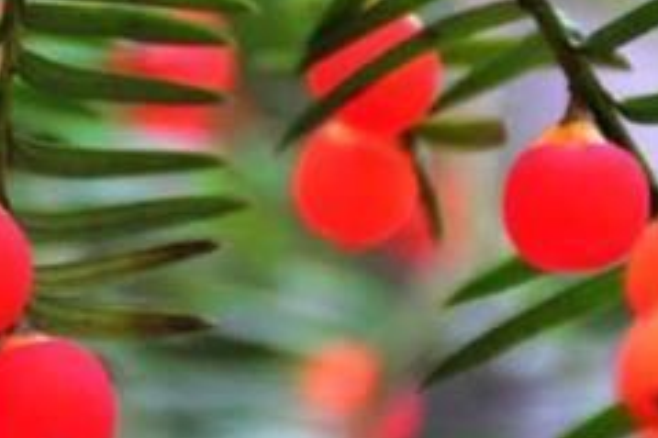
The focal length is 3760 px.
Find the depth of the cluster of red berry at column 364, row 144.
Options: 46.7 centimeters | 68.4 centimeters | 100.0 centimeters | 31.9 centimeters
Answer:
31.9 centimeters
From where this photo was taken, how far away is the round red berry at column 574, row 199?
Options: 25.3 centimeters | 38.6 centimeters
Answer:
25.3 centimeters
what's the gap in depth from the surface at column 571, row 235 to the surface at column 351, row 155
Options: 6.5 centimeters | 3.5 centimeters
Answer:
6.5 centimeters
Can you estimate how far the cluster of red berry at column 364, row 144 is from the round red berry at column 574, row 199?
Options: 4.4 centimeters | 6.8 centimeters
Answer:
6.8 centimeters
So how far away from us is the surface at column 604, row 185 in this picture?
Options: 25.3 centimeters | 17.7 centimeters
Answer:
25.3 centimeters
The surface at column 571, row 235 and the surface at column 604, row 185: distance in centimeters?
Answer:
0.4 centimeters
